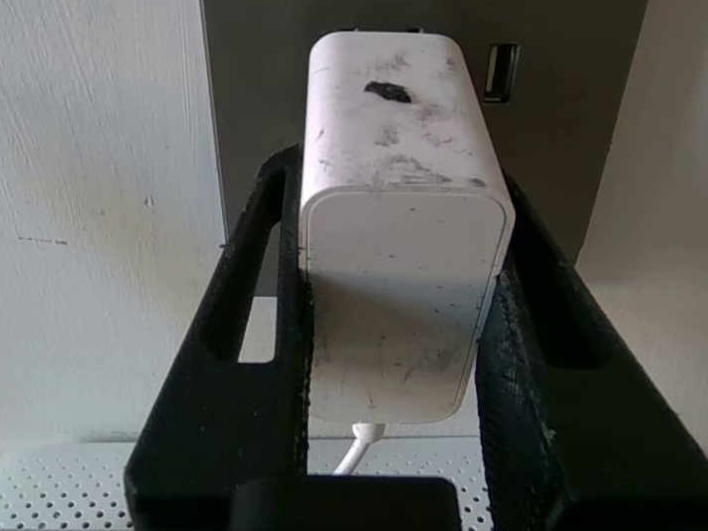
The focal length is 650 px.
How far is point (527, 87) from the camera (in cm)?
14.9
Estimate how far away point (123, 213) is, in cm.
17.3
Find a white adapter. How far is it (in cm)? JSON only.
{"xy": [407, 215], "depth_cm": 9.2}
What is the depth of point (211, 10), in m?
0.140
